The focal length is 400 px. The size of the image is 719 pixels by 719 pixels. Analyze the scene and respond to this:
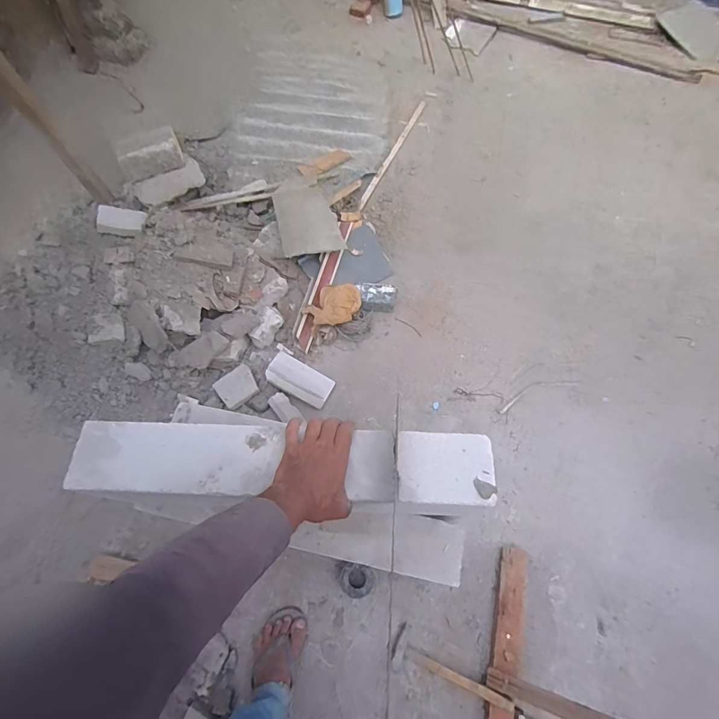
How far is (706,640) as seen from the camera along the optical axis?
3.197 ft

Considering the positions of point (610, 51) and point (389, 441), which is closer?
point (389, 441)

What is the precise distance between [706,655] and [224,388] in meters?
1.42

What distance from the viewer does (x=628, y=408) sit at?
118.1 cm

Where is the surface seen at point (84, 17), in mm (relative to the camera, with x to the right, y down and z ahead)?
(-1194, -1488, 1745)

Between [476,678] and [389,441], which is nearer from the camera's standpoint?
[389,441]

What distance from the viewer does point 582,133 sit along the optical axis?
1589 mm

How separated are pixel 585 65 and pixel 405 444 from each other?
2082 millimetres

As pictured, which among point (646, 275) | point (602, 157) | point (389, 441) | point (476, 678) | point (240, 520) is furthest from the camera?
point (602, 157)

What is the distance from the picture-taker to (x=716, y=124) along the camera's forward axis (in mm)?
1664

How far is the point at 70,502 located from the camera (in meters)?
1.15

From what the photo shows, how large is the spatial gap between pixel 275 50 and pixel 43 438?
1850 mm

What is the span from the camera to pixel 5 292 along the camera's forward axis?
1371 millimetres

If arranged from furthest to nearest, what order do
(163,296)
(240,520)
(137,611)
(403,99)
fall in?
1. (403,99)
2. (163,296)
3. (240,520)
4. (137,611)

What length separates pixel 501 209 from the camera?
147.4cm

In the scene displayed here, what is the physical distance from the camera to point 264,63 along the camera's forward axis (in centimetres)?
179.6

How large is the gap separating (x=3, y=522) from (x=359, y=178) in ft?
5.26

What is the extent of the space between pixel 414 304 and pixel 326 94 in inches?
43.48

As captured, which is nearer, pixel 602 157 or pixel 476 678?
pixel 476 678

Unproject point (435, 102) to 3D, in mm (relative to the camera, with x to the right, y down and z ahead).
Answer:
(322, -1095, 1708)

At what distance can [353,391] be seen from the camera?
4.044 feet

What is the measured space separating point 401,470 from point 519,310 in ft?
3.03

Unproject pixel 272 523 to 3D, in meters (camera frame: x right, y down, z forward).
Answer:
(-0.088, 0.167, 0.409)
